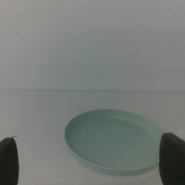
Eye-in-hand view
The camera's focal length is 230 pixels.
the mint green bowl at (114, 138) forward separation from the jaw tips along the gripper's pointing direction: 28 cm.
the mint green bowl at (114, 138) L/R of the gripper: Right.
